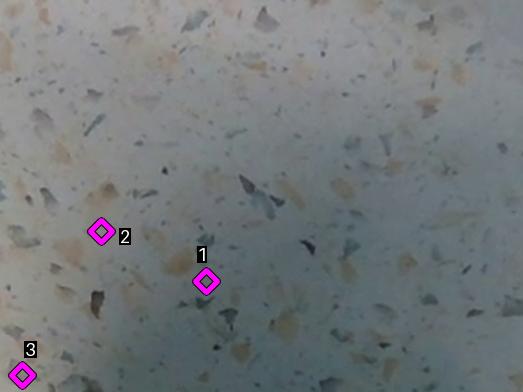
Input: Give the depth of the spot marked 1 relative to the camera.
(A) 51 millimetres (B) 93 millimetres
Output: (B)
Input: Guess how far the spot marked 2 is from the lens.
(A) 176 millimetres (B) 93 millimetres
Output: (B)
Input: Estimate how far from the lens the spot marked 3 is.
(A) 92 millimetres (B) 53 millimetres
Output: (A)
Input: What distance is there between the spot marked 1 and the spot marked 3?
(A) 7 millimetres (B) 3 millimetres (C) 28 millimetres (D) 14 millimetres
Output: (C)
